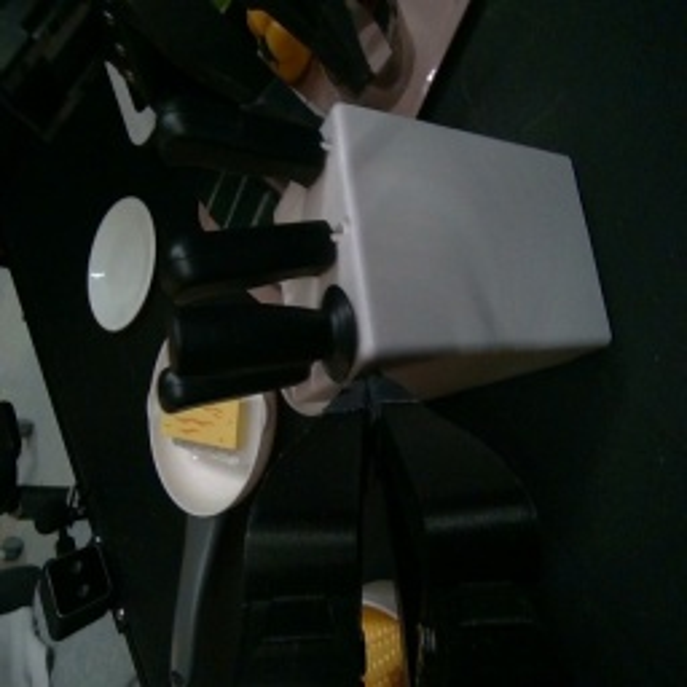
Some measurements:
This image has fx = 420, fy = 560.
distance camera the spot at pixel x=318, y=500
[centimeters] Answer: 8 centimeters.
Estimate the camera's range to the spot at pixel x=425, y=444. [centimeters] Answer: 9 centimeters.
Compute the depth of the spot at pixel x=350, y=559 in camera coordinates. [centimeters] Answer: 7 centimeters.
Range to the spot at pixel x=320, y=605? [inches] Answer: 3 inches.
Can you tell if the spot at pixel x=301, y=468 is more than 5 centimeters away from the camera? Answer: Yes.
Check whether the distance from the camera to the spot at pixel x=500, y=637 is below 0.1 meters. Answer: Yes.
